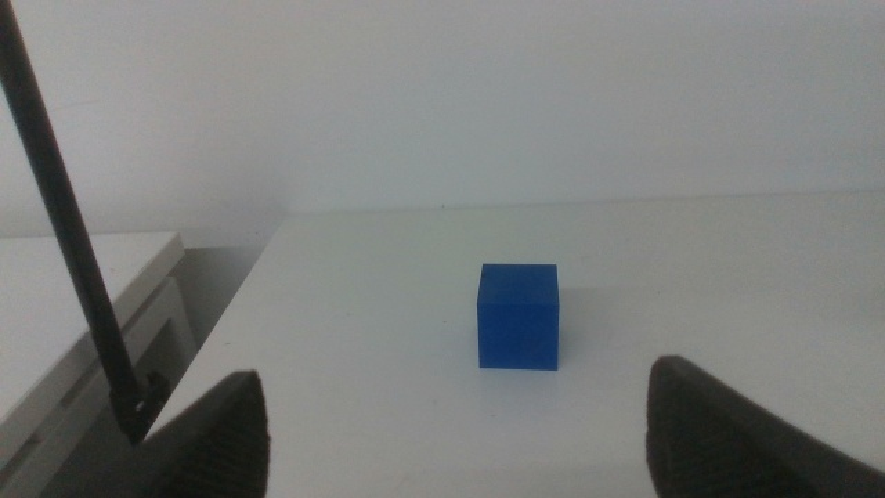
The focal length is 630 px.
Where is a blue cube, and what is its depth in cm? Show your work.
Location: (519, 317)
Edges: (517, 368), (519, 264)
Apparent size = √((519 − 517)² + (368 − 264)²) = 104 px
Physical size ≈ 6.9 cm
Distance = focal length × physical size ÷ apparent size = 630 × 6.9 ÷ 104 = 41.8 cm
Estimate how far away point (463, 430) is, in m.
0.365
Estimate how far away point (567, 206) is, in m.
0.642
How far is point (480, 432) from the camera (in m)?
0.362
